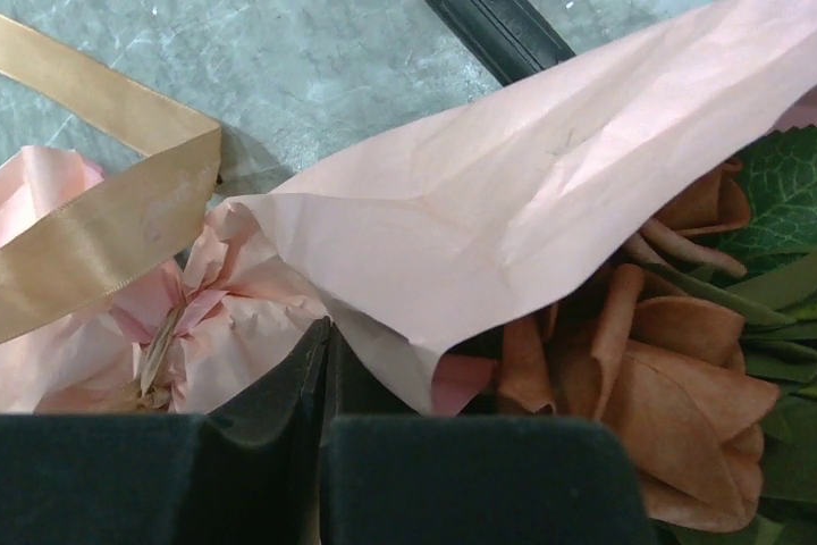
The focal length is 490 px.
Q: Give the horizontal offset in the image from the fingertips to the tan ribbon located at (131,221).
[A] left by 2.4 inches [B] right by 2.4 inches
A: A
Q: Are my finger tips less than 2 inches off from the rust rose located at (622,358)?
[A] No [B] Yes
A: A
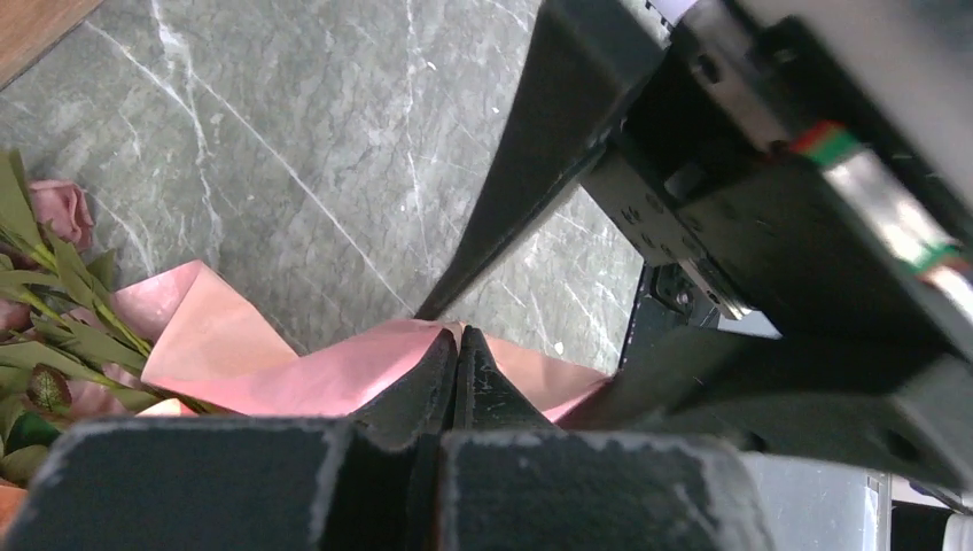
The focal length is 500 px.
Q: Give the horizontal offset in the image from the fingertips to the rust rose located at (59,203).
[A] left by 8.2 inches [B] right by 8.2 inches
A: A
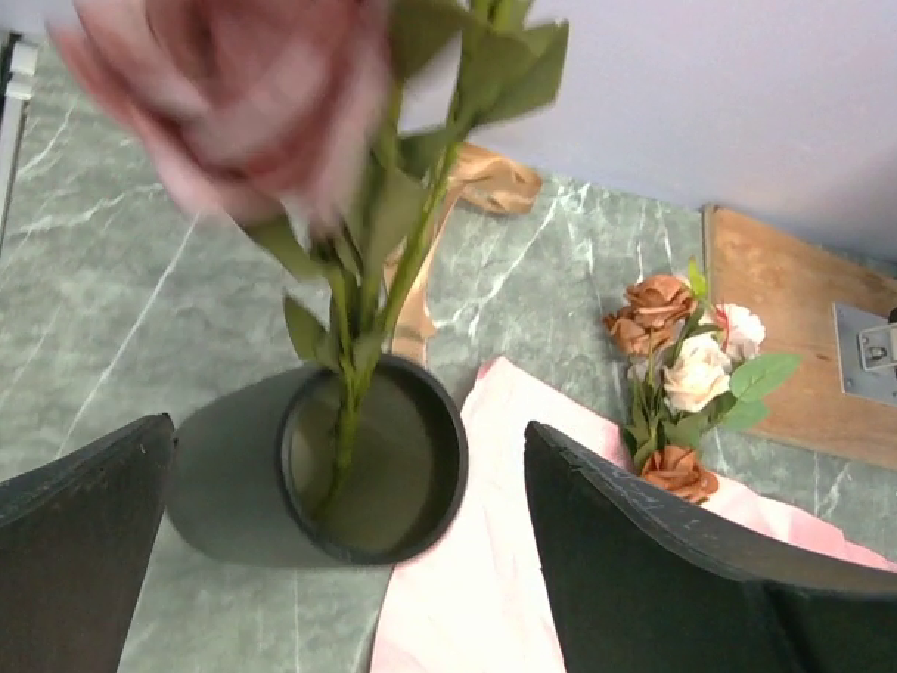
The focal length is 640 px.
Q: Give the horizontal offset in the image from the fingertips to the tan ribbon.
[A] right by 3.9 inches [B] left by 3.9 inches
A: A
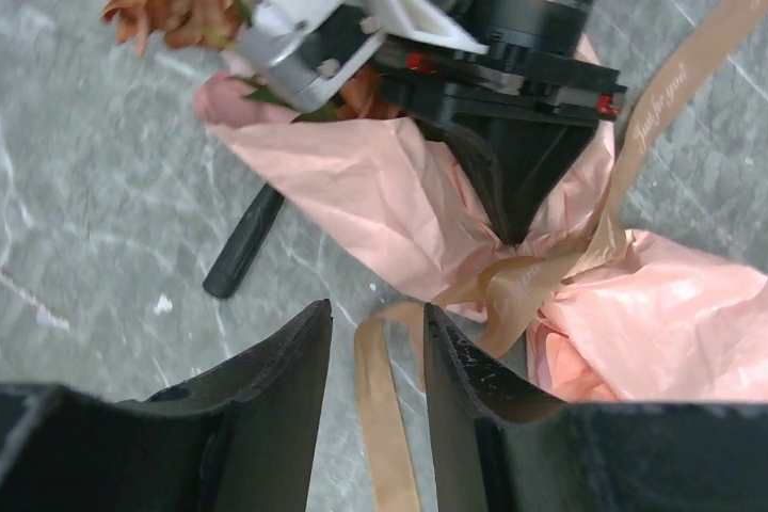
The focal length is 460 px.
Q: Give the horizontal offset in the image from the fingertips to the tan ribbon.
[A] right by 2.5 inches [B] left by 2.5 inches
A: A
